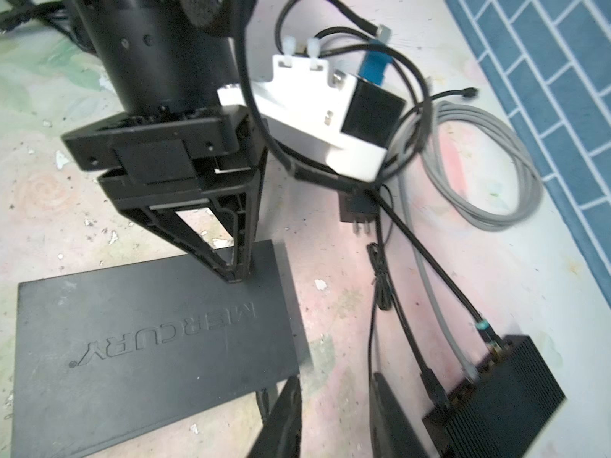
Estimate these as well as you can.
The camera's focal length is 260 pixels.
| range to the plug at (263,398) | 0.196 metres |
| point (438,357) distance from lens | 0.241 metres |
| range to the power adapter at (355,206) | 0.251 metres |
| depth at point (333,87) | 0.132 metres |
| point (453,37) camera distance | 0.450 metres |
| farther of point (556,185) and point (335,125) | Point (556,185) |
| point (400,214) distance from viewpoint | 0.292 metres |
